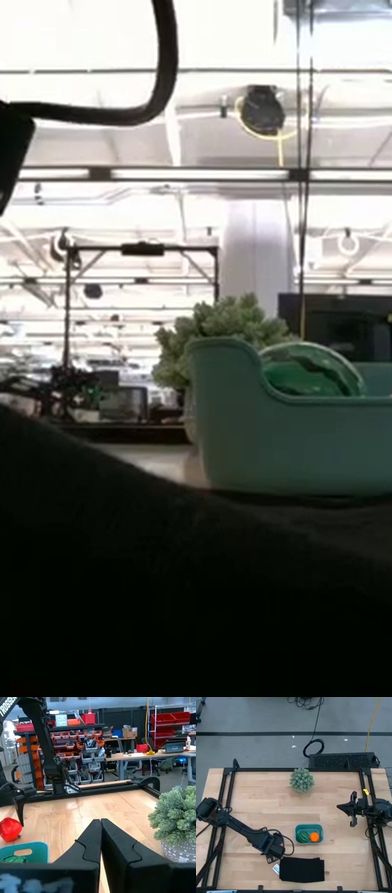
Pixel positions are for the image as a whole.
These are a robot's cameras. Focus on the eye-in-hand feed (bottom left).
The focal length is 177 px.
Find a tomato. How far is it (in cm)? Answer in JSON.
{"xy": [10, 829], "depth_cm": 44.3}
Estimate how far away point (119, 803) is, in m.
0.632
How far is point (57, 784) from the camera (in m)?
0.737
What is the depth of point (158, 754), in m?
2.380
